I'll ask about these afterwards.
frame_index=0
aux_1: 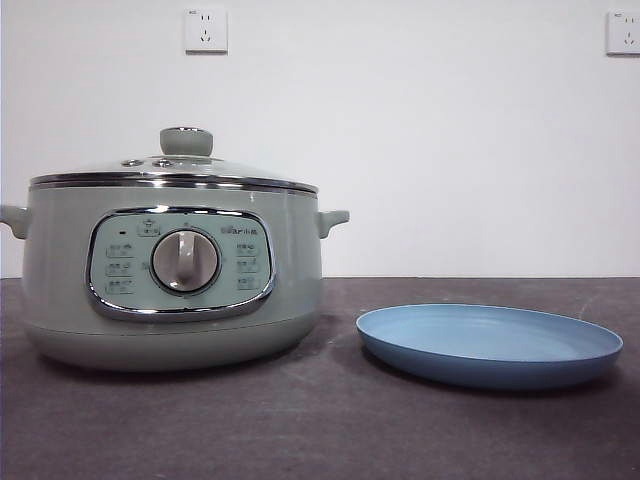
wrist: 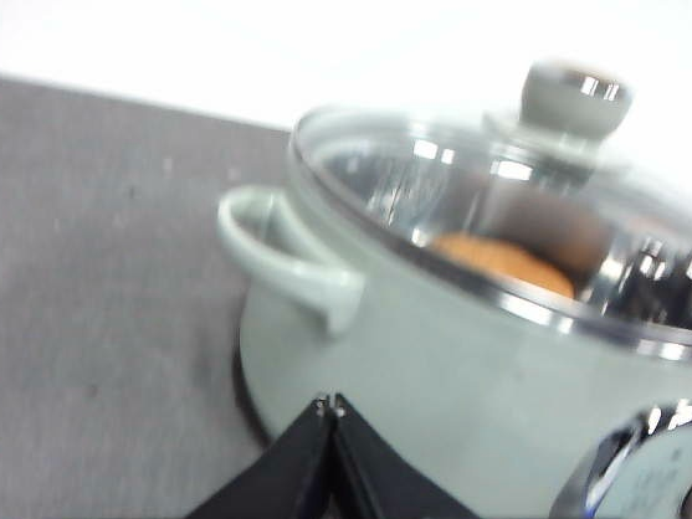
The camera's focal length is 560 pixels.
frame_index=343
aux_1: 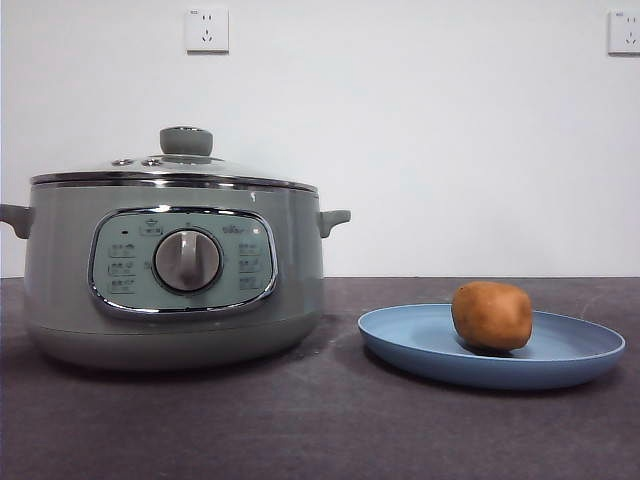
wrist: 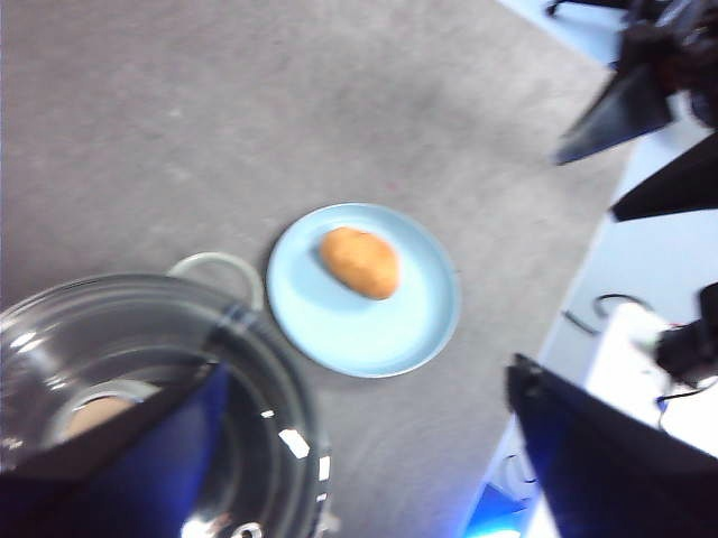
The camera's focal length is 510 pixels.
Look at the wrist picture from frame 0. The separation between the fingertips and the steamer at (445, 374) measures 64 mm.
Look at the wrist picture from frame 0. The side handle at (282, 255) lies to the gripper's left.
